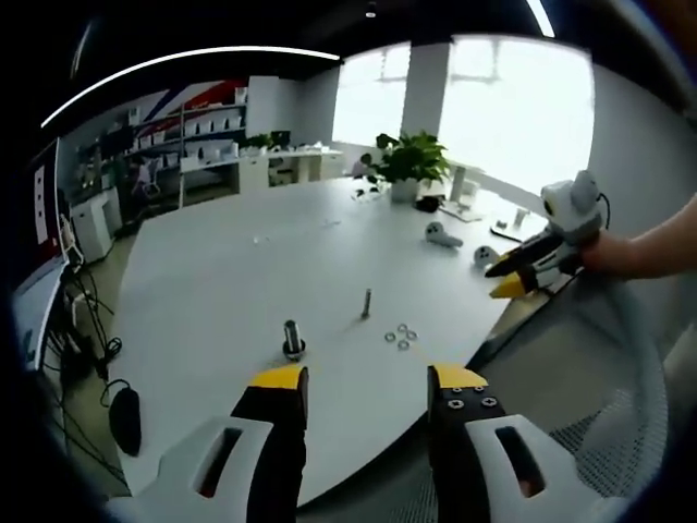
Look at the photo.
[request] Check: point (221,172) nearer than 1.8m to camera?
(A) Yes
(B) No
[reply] B
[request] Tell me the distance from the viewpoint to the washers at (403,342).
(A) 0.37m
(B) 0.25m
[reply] A
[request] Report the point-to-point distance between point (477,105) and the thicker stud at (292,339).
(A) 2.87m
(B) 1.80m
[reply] A
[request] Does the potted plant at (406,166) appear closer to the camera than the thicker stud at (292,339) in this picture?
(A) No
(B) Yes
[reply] A
